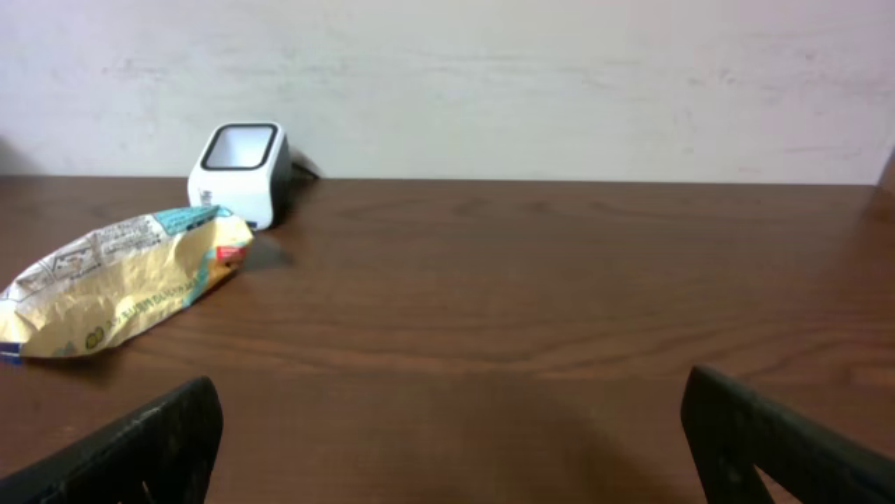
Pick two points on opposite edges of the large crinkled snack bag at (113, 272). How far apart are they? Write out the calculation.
Actual size ≈ 8.3 cm
Edges: (91, 231), (145, 330)
Apparent size = √((145 - 91)² + (330 - 231)²) = 113 px
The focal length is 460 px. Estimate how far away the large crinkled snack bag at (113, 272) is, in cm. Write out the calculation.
Depth = focal length × actual size / apparent size = 460 × 8.3 / 113 = 33.8 cm
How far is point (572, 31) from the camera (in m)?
0.509
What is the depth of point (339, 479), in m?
0.252
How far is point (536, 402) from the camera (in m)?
0.295
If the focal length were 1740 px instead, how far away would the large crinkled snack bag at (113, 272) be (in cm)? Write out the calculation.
Depth = focal length × actual size / apparent size = 1740 × 8.3 / 113 = 127.8 cm
